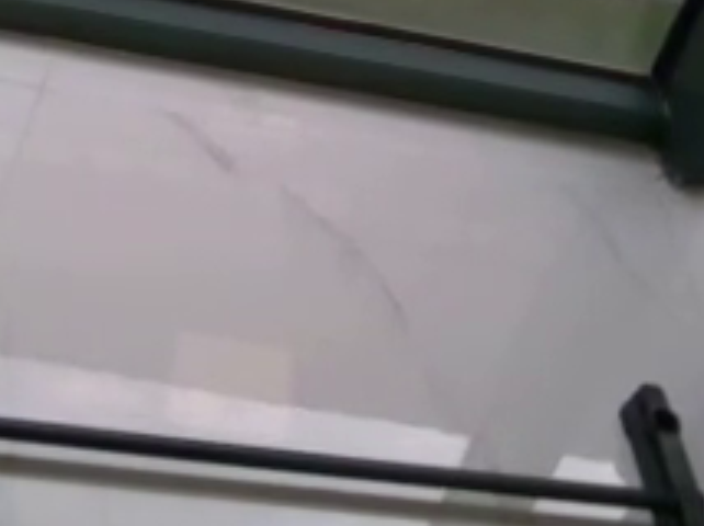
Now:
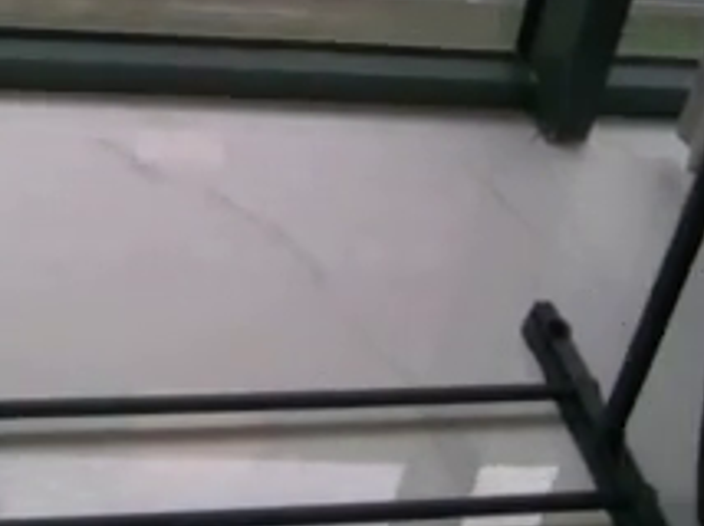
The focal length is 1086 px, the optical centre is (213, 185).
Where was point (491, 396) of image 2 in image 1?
[578, 495]
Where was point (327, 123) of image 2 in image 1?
[427, 128]
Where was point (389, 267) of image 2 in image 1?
[477, 313]
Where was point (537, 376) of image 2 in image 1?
[633, 477]
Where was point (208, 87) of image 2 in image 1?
[302, 69]
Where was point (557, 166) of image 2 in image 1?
[680, 215]
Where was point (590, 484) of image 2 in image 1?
out of view
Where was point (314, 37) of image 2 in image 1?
[426, 28]
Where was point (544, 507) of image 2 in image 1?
out of view
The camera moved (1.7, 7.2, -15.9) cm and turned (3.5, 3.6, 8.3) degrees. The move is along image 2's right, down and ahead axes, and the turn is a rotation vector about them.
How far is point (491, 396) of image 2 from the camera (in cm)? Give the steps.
Same point in image 1: (578, 495)
Lens distortion: small
Without the rotation = (578, 495) rotated by (-3.5, -3.6, -8.3) degrees = (555, 509)
Parallax in y = 509 - 396 = 113 px
Pixels from centre = 509 - 185 = 324 px
Depth = (focal length * move down - pixels from centre * move ahead) / parallax = (1086 * 7.2 - 324 * (-15.9)) / 113 = (7819.2 - (-5151.6)) / 113 = 12970.8 / 113 = 114.8 cm
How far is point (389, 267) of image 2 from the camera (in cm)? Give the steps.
Same point in image 1: (477, 313)
Lens distortion: small
Without the rotation = (477, 313) rotated by (-3.5, -3.6, -8.3) degrees = (428, 344)
Parallax in y = 344 - 267 = 77 px
Pixels from centre = 344 - 185 = 159 px
Depth = (focal length * move down - pixels from centre * move ahead) / parallax = (1086 * 7.2 - 159 * (-15.9)) / 77 = (7819.2 - (-2528.1)) / 77 = 10347.3 / 77 = 134.4 cm
